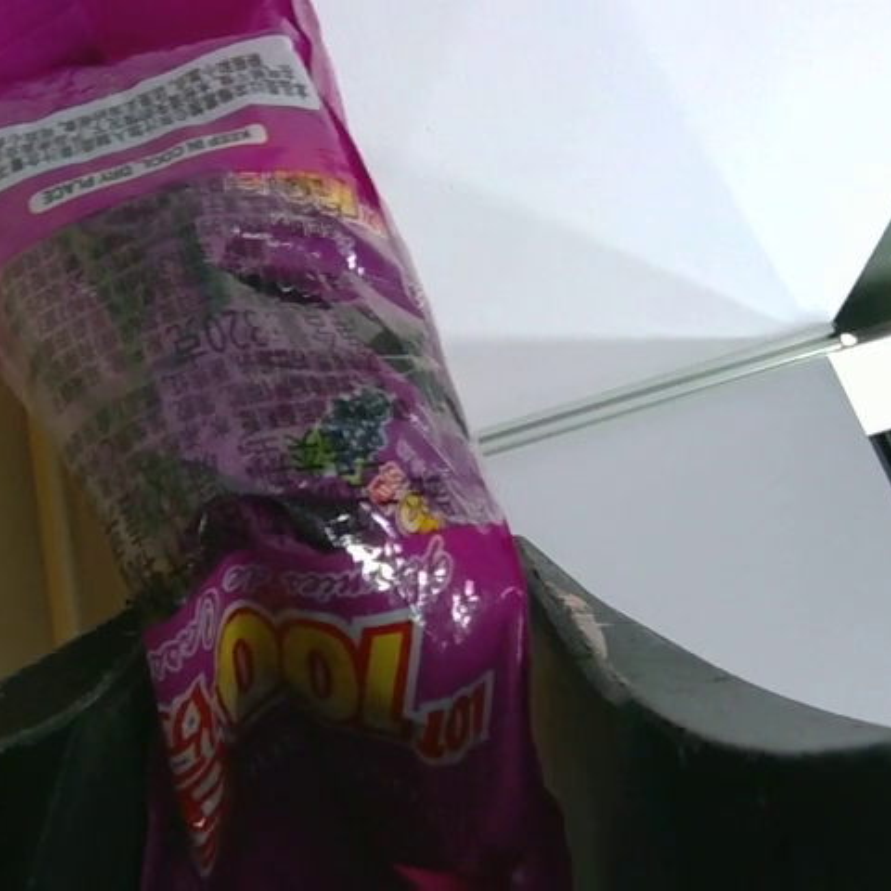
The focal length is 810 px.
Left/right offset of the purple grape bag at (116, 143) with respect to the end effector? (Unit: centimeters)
3.1cm to the left
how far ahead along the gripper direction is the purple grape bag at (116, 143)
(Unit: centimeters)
1.3cm
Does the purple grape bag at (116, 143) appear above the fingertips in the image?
yes
